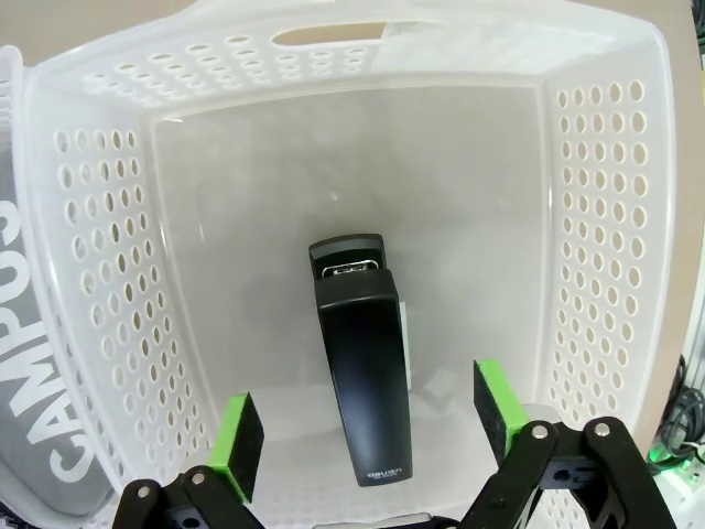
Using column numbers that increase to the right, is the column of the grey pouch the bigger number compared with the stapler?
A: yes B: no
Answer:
B
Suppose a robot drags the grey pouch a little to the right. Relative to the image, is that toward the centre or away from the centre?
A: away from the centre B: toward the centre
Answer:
B
